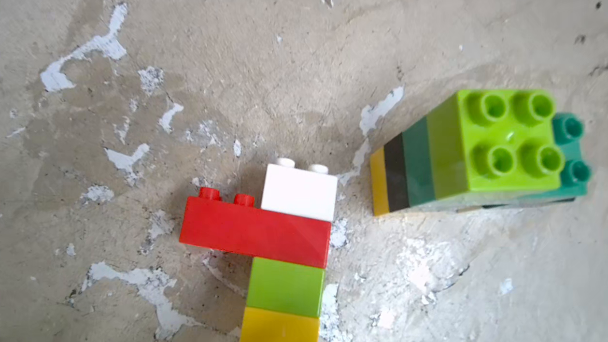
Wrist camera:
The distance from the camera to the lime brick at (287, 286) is 138 mm.
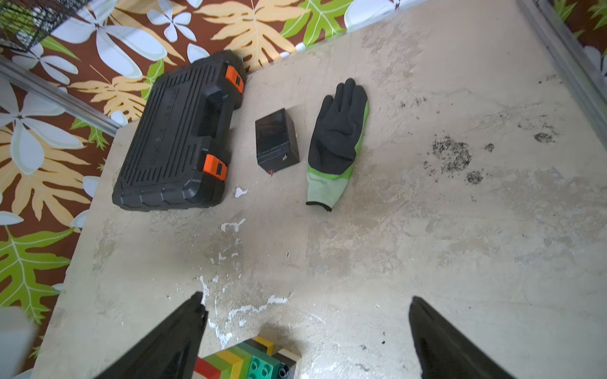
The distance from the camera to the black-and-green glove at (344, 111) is 395 mm.
